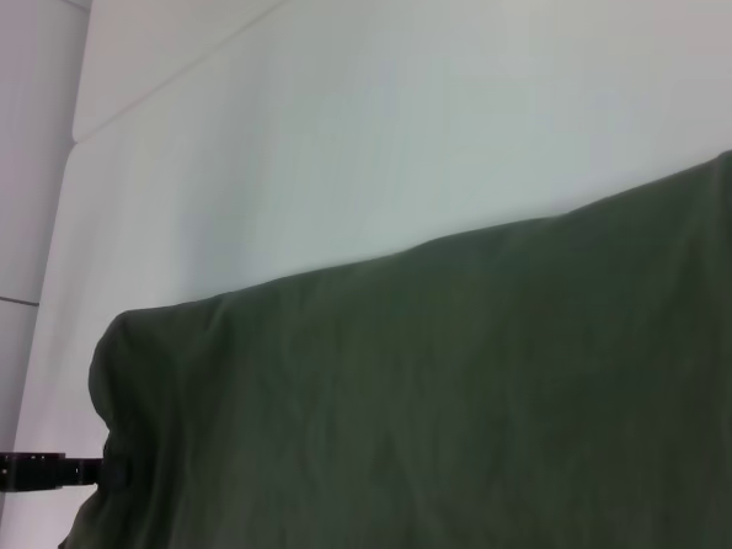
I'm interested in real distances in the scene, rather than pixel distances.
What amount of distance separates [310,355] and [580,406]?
0.190 meters

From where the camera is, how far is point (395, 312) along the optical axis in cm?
39.9

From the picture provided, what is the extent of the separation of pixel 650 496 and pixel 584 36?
0.206 metres

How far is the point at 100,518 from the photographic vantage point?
526 mm

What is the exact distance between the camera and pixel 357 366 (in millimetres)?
414

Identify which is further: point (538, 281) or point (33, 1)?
point (33, 1)

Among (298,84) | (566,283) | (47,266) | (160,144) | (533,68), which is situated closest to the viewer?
(566,283)

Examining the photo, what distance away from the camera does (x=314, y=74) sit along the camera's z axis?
525 millimetres

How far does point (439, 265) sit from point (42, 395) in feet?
2.047

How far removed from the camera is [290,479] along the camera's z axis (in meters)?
0.423

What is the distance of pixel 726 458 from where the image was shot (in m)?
0.254

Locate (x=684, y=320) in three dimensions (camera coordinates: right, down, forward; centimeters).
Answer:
(11.7, 1.7, 27.3)

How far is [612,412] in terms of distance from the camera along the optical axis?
0.944 feet

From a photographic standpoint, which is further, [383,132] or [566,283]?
[383,132]

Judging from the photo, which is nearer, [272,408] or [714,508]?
[714,508]

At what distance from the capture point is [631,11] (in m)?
0.330

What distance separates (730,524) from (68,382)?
0.688m

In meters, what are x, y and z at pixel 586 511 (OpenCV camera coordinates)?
(0.085, 0.091, 0.288)

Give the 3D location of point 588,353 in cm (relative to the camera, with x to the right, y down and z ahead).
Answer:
(9.0, 3.2, 30.0)

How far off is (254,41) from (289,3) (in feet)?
0.166

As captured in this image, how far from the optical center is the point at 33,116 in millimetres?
953

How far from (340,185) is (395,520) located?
20.9 centimetres

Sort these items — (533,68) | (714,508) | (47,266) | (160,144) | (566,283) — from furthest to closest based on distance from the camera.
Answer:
(47,266) > (160,144) > (533,68) > (566,283) > (714,508)
